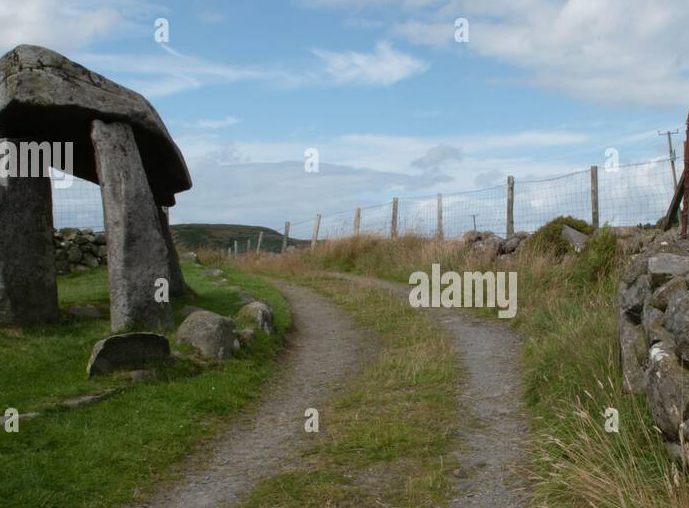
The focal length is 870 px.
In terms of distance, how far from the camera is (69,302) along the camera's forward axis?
14978mm

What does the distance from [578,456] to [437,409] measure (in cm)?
286

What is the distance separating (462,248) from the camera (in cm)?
1978

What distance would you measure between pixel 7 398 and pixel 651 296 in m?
6.63

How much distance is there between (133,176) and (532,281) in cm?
663

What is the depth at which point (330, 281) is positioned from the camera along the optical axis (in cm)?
2107

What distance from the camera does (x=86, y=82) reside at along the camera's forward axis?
1270cm

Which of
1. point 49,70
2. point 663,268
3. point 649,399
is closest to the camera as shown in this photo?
point 649,399

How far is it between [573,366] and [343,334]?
5.63 metres

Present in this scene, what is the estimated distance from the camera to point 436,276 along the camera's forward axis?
60.0 feet

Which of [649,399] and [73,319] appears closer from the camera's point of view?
[649,399]

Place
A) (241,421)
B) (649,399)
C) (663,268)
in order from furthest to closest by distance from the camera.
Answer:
(241,421) > (663,268) > (649,399)

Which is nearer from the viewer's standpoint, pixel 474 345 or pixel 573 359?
pixel 573 359

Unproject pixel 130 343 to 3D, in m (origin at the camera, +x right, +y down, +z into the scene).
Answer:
(-2.44, 1.05, 10.47)

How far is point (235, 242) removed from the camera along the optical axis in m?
43.2

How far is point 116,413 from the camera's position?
9124 mm

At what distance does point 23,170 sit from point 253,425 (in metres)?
5.86

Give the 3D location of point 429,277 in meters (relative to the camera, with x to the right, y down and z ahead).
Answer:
(1.83, 0.50, 18.63)

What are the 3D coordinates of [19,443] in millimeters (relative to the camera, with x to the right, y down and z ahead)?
(-2878, 1710, 8143)

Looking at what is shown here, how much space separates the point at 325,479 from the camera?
7.19 metres

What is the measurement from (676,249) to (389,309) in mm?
7163

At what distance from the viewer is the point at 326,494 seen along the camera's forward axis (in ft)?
22.5

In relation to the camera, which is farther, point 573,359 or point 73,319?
point 73,319
